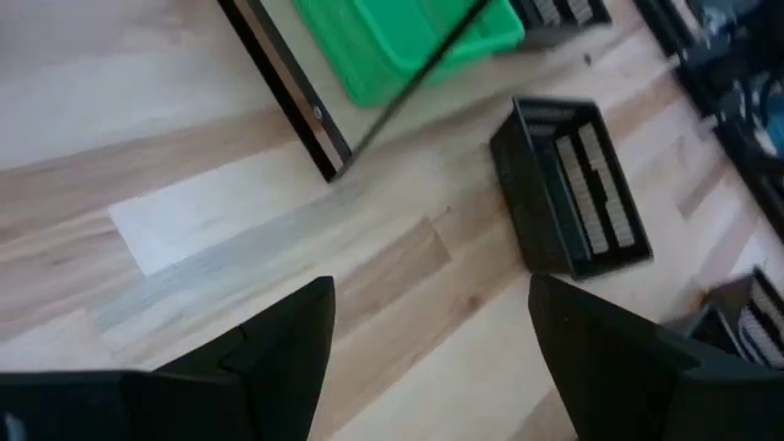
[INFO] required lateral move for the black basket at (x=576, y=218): Right.
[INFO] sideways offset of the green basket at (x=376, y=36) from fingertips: Left: 2 cm.
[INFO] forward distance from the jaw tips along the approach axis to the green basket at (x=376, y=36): 12 cm.
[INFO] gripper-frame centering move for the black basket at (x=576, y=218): Right: 17 cm, down: 7 cm.
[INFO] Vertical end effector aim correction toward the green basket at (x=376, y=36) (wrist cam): Up.
